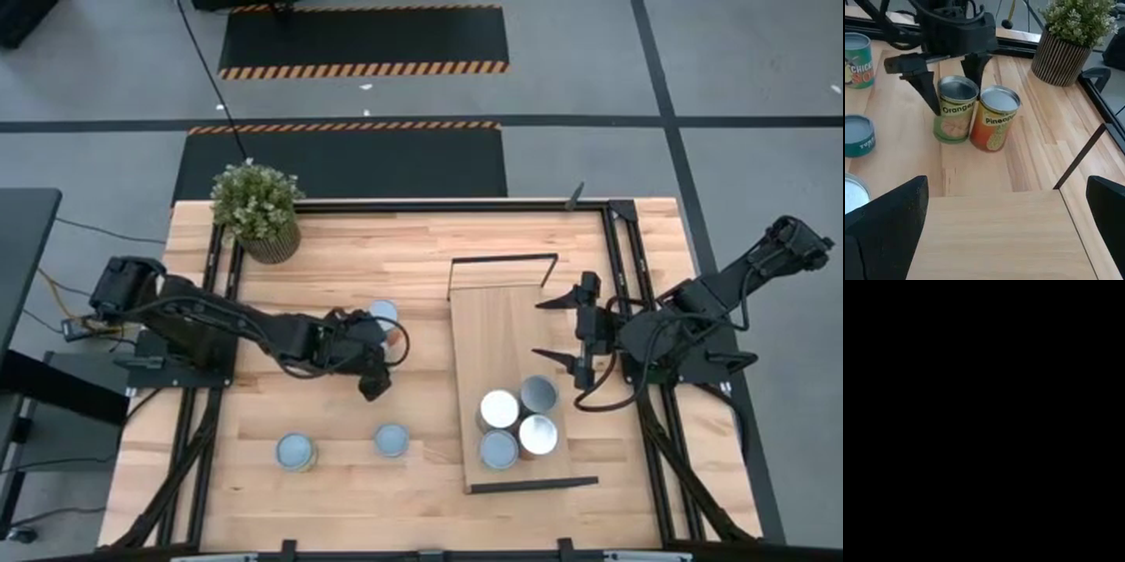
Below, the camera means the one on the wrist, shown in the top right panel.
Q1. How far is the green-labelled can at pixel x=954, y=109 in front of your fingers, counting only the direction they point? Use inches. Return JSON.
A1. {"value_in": 12.0}

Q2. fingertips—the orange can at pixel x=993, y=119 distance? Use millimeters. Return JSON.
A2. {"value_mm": 305}

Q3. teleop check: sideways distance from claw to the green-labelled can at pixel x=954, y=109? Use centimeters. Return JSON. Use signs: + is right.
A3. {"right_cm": -6.4}

